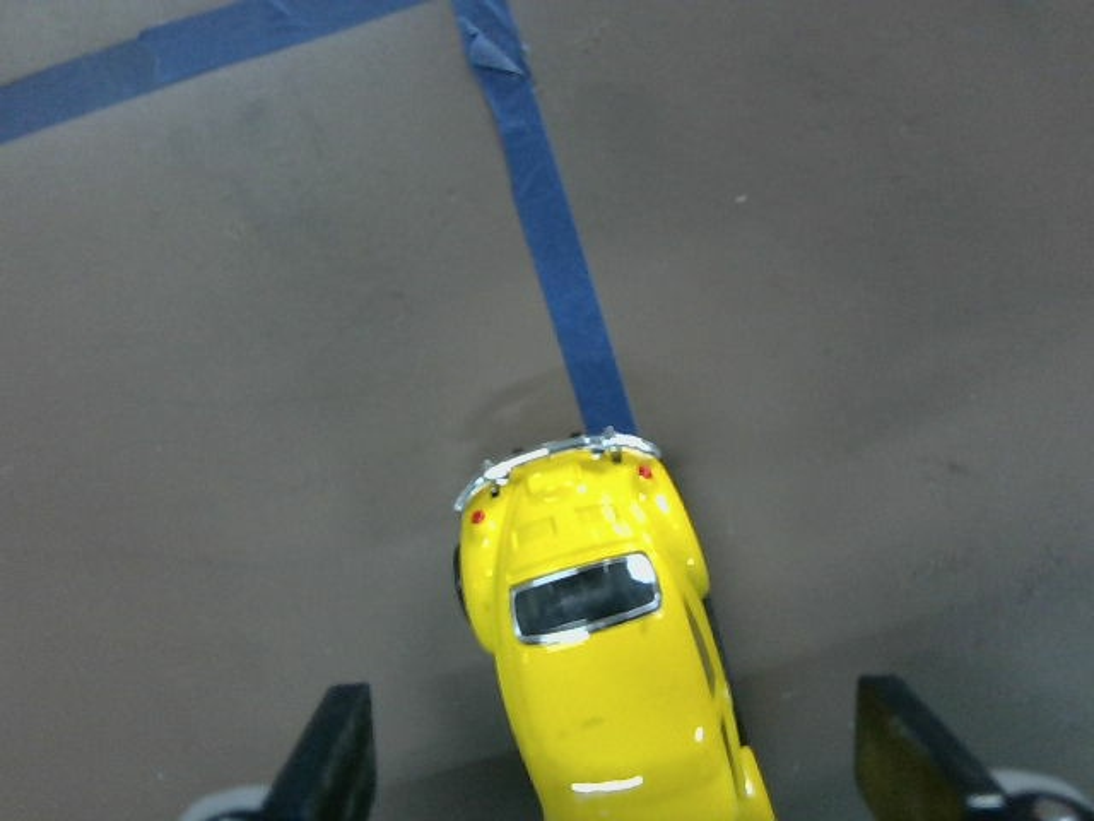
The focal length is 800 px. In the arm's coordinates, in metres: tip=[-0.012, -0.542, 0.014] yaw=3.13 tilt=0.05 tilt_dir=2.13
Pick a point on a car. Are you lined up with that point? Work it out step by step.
Car: pixel (597, 667)
Spot straight below the gripper: (608, 696)
Gap right in the image ≈ -0.004 m
Gap up in the image ≈ 0.017 m
Image right, in the arm's axes = (cos(yaw), sin(yaw)) = (cos(3.13), sin(3.13)) = (-1.000, 0.012)
Image up, in the arm's axes = (-sin(yaw), cos(yaw)) = (-0.012, -1.000)
Move = gap right × image right + gap up × image up = -0.004 × (-1.000, 0.012) + 0.017 × (-0.012, -1.000) = (0.004, -0.017) m
Target = tip + move = (-0.012, -0.542) + (0.004, -0.017) = (-0.008, -0.559) m
Length of the move = √(0.004² + (-0.017)²) = 0.017 m
Lined up (within 0.02 m)? 0.017 < 0.02, so yes
